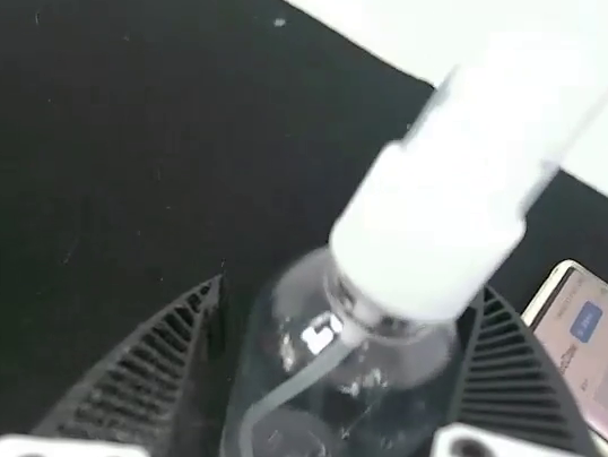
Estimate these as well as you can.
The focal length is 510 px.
How far back from the spot at pixel (190, 339) is the spot at pixel (604, 278) along the optical axis, in millimeters? A rough figure will do.
About 146 millimeters

How far back from the spot at pixel (127, 407) is the spot at pixel (255, 3) along the optical axis, in millimeters? A rough figure will do.
About 233 millimeters

How far back from the spot at pixel (293, 157) is the spot at pixel (190, 42) along the optical axis, in millimeters? A rough figure will do.
About 38 millimeters

What's the camera's distance to the spot at pixel (361, 166), in millimeters? A rough figure will do.
About 250 millimeters

What is the distance between the spot at pixel (255, 3) and the spot at pixel (127, 407), measured point to point, in millimeters? A rough figure will do.
About 290 millimeters

